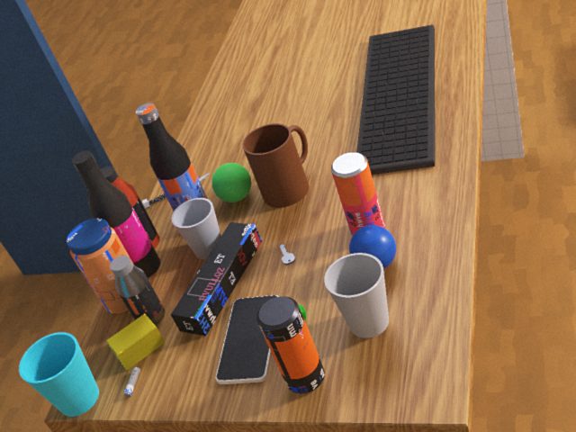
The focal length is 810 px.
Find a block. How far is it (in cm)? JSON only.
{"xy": [135, 341], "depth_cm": 113.6}
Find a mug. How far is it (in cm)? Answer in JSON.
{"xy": [277, 165], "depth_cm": 127.0}
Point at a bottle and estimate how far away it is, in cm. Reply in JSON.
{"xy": [116, 213], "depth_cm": 120.4}
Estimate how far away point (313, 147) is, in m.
1.428
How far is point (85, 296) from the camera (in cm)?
266.6
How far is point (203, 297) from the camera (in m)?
1.161
